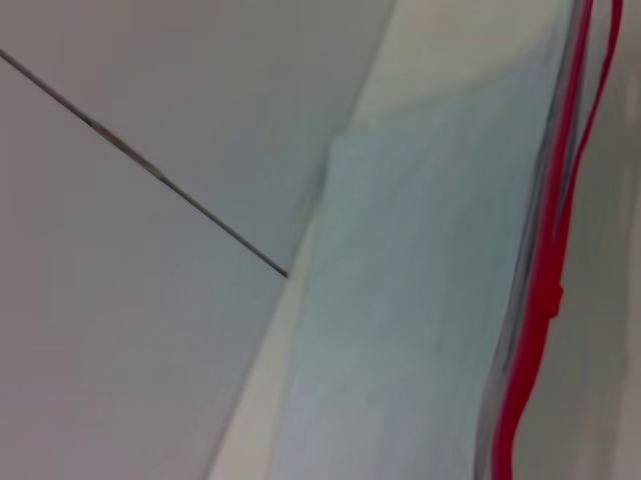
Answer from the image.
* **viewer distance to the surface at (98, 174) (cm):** 33
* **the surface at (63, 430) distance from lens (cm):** 32
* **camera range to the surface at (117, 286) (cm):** 34
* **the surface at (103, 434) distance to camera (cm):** 34
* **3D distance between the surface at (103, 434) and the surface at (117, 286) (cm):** 8
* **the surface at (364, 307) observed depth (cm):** 37
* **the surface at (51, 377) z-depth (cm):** 32
